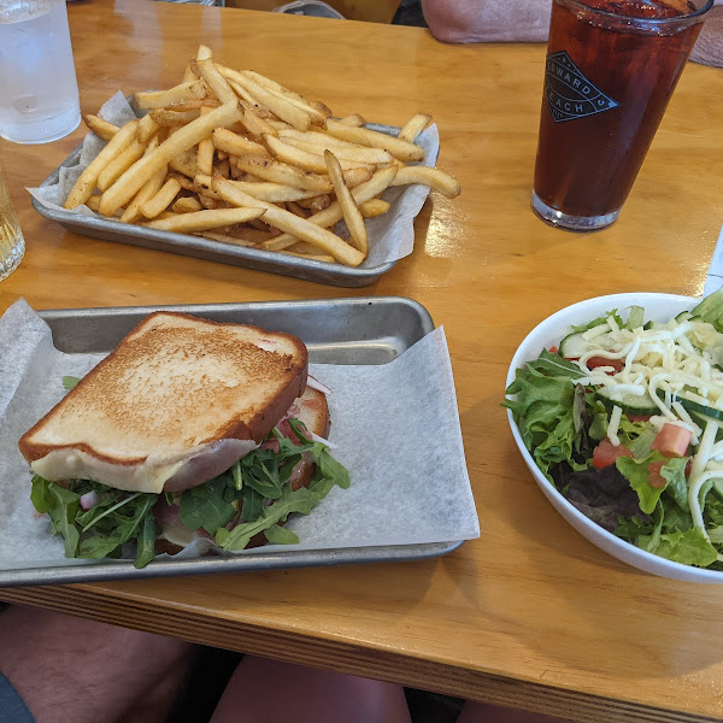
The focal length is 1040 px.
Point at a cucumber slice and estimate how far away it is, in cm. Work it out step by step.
Position in the image: (628, 403)
Endpoints: (595, 394), (659, 411)
Span in pixels = sqrt((659 - 595)**2 + (411 - 394)**2) = 66 px
Real span ~ 3.1 cm
Depth = focal length * real span / span in pixels = 1040 * 3.1 / 66 = 48.8 cm
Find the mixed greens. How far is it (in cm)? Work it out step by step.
Position in the image: (199, 505)
Endpoints: (52, 524), (348, 476)
Span in pixels = sqrt((348 - 52)**2 + (524 - 476)**2) = 300 px
Real span ~ 14.2 cm
Depth = focal length * real span / span in pixels = 1040 * 14.2 / 300 = 49.2 cm
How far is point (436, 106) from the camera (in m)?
0.822
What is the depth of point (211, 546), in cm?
47.3
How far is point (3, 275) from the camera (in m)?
0.632
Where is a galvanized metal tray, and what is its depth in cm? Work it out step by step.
Position in the image: (206, 244)
Endpoints: (33, 204), (383, 272)
Span in pixels = sqrt((383 - 33)**2 + (272 - 204)**2) = 357 px
Real span ~ 21.5 cm
Depth = focal length * real span / span in pixels = 1040 * 21.5 / 357 = 62.6 cm
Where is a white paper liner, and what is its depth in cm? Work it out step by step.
Position in the image: (378, 229)
Endpoints: (28, 189), (418, 211)
Span in pixels = sqrt((418 - 28)**2 + (211 - 189)**2) = 391 px
Real span ~ 25.0 cm
Depth = focal length * real span / span in pixels = 1040 * 25.0 / 391 = 66.5 cm
